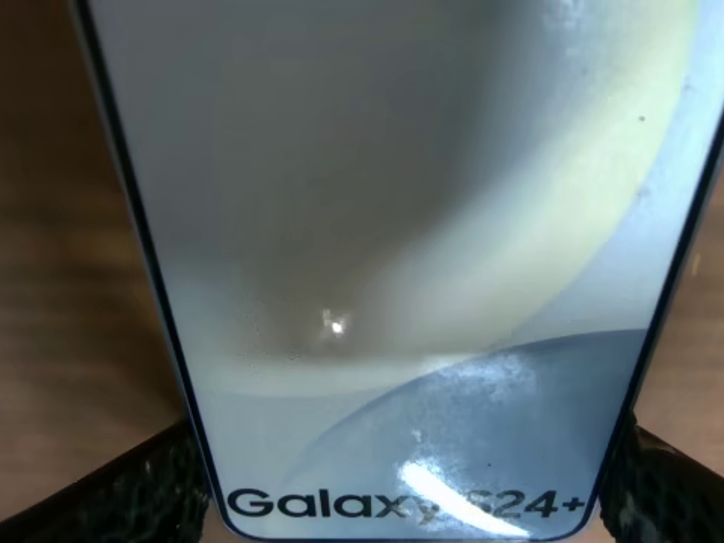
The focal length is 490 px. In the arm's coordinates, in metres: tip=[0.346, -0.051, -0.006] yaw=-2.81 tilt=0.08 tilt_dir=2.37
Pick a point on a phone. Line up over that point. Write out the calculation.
Phone: at (420, 166)
Going straight down, the gripper lands at: (411, 445)
Offset right in the image ≈ 0.001 m
Offset up in the image ≈ 0.060 m
Image right, in the arm's axes = (cos(yaw), sin(yaw)) = (cos(-2.81), sin(-2.81)) = (-0.946, -0.326)
Image up, in the arm's axes = (-sin(yaw), cos(yaw)) = (0.326, -0.946)
Move = offset right × image right + offset up × image up = 0.001 × (-0.946, -0.326) + 0.060 × (0.326, -0.946) = (0.019, -0.057) m
Goal = tip + move = (0.346, -0.051) + (0.019, -0.057) = (0.365, -0.108) m
Length of the move = √(0.019² + (-0.057)²) = 0.060 m
Lined up to begin with (within 0.02 m)? 0.060 ≥ 0.02, so no
